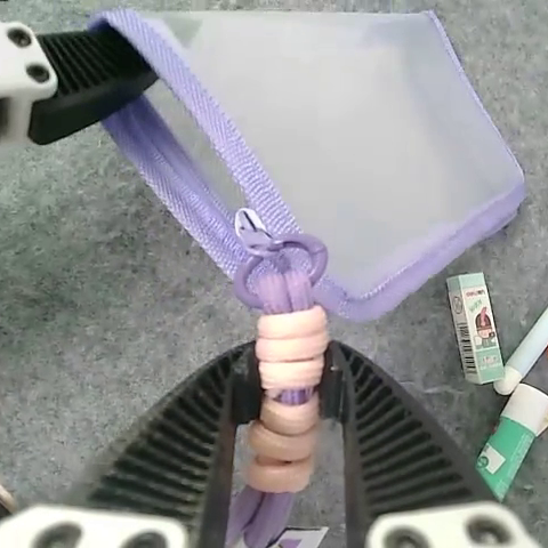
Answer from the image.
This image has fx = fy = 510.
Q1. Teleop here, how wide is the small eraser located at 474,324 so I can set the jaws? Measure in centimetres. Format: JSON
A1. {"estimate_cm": 2.1}

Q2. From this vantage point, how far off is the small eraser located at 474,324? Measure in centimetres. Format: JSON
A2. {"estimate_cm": 28.3}

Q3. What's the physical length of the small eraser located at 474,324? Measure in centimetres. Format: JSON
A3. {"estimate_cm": 6.0}

